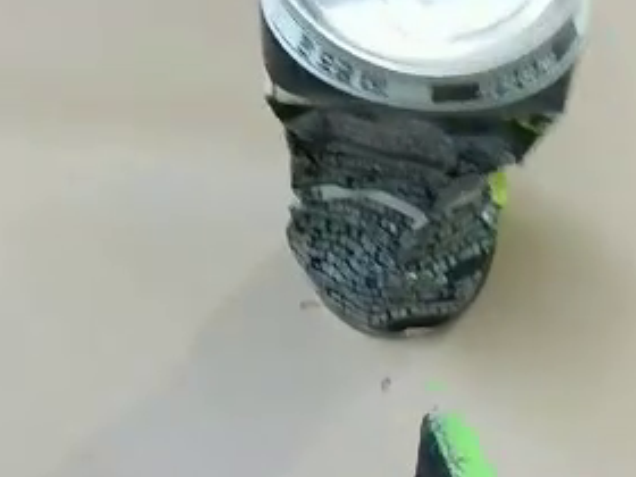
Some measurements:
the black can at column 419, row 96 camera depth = 12 centimeters
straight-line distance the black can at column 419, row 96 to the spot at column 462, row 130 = 2 centimeters
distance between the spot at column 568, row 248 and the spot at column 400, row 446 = 8 centimeters
